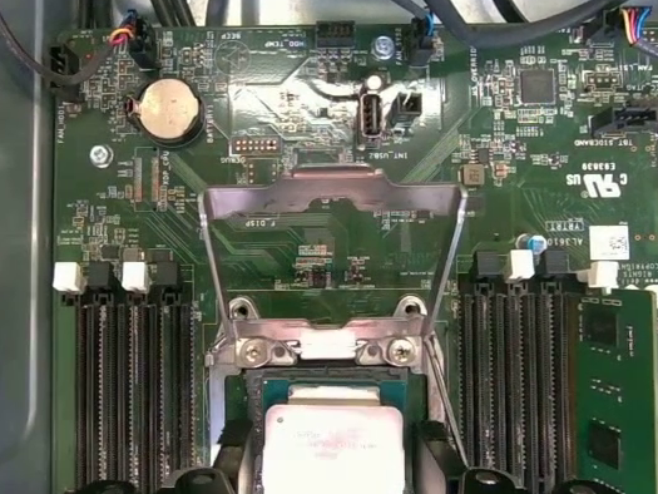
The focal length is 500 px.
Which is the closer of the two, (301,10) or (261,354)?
(261,354)

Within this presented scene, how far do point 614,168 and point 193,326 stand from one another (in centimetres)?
14.9

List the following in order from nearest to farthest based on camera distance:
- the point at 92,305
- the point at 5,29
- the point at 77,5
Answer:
the point at 5,29, the point at 92,305, the point at 77,5

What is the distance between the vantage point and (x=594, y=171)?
0.169 metres

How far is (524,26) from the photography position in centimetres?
16.2

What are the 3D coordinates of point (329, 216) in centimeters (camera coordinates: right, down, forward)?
(0.0, -1.0, 16.4)

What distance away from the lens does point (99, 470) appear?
0.156 meters

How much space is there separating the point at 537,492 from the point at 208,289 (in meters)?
0.122

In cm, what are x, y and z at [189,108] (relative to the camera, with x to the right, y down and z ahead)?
(-4.5, -4.5, 15.7)

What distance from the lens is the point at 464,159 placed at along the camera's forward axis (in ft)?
0.550

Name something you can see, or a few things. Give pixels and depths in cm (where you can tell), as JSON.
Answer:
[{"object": "green memory stick", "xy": [602, 403], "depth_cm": 14.8}, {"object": "cpu cover", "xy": [330, 194]}, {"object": "coin battery", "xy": [168, 112], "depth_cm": 15.7}]

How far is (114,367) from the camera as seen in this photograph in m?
0.157

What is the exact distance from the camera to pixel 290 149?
165mm

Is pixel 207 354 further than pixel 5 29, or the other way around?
pixel 207 354

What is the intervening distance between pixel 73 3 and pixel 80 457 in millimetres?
159

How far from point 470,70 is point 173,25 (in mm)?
105

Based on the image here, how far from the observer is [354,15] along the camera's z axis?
0.593ft

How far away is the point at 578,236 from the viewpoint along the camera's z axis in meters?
0.168
